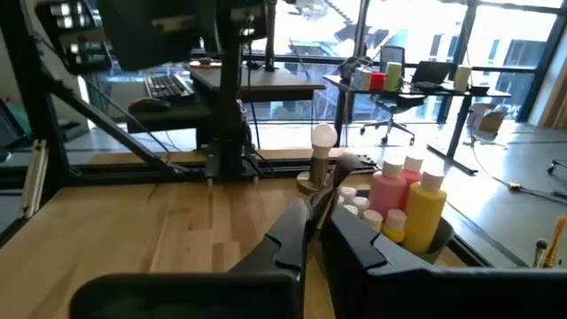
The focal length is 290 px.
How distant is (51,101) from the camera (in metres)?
0.543

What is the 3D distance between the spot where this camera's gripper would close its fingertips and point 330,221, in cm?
2.4

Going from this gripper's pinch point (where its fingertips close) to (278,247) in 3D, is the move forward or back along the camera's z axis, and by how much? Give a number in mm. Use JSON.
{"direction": "back", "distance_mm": 42}

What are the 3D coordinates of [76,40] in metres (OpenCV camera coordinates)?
(-0.171, -0.096, 0.229)

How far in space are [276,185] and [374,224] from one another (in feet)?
1.029

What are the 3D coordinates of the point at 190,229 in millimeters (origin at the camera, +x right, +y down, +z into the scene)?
(-175, 125, 510)

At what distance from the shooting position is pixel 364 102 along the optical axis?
382.0 centimetres

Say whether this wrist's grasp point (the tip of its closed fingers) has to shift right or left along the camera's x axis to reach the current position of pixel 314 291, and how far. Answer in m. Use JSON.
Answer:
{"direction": "right", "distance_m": 0.025}

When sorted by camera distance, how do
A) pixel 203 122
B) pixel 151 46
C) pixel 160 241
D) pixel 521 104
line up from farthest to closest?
pixel 521 104
pixel 203 122
pixel 160 241
pixel 151 46

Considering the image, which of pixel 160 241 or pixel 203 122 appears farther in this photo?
pixel 203 122

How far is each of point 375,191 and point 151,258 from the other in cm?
35.9

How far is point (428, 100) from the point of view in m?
4.003

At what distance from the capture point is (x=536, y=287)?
0.035m

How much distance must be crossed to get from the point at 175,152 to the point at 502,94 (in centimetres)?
301.5

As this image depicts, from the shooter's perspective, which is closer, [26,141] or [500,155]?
[26,141]

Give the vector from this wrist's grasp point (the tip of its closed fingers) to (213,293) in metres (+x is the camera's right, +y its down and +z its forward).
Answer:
(-0.020, -0.002, -0.074)

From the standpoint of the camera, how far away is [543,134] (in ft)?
14.151

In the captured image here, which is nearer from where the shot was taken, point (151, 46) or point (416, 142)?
point (151, 46)

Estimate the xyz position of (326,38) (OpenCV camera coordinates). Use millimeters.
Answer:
(445, -1460, 3456)

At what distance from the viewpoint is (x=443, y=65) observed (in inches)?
101.70

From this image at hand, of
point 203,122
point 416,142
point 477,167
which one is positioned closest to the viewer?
point 203,122

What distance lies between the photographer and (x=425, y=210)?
39.9 cm

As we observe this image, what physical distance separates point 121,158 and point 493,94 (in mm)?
2979

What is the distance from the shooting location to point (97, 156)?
2.383 feet

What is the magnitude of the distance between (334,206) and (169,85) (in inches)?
48.18

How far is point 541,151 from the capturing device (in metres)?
3.553

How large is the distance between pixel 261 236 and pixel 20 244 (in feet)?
1.243
